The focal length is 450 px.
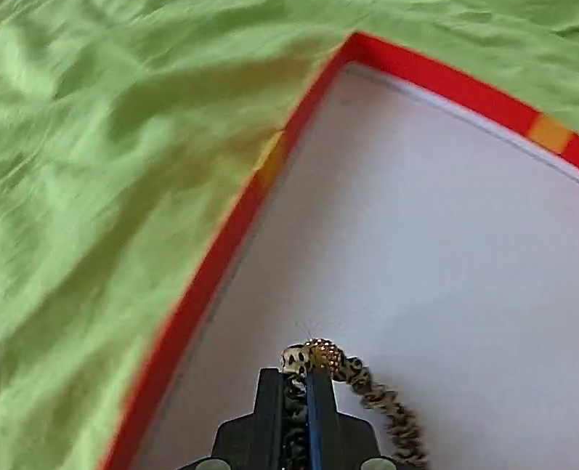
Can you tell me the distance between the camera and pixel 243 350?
0.503 feet

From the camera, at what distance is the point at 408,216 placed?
20.0 centimetres

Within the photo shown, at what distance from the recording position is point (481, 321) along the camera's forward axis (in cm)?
17.5

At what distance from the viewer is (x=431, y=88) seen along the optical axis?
256 millimetres

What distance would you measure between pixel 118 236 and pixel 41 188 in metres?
0.052

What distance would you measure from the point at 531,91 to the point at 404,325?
255 mm

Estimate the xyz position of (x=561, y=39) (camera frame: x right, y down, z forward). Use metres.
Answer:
(0.299, -0.223, 0.395)

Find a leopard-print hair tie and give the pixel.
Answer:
(387, 404)

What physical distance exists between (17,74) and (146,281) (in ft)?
0.569

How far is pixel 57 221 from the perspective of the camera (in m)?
0.171

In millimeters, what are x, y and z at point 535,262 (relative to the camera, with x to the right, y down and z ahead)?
(123, 12, 200)

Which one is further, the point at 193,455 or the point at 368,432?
the point at 193,455

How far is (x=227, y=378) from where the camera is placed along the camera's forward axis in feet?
0.481

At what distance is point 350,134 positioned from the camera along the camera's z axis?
0.738 feet

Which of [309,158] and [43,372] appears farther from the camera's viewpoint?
[309,158]

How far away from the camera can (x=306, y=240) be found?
0.183 meters

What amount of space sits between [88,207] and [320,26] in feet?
0.666

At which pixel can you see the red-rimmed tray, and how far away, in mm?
(444,82), 250 mm

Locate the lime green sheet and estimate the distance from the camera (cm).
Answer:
(67, 187), 18.1 cm

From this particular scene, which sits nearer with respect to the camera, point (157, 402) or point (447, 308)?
point (157, 402)
